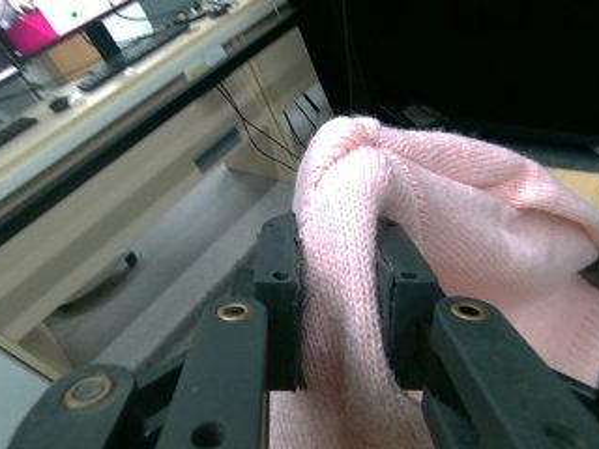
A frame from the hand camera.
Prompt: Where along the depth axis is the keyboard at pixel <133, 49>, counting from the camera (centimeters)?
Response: 143.9

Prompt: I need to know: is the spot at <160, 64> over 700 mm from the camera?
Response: Yep

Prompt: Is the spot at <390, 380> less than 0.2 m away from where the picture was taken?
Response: Yep

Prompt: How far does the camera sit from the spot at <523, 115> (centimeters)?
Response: 127.6

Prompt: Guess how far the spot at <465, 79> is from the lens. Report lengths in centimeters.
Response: 130.8

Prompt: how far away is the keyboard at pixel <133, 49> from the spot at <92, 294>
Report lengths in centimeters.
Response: 103.1

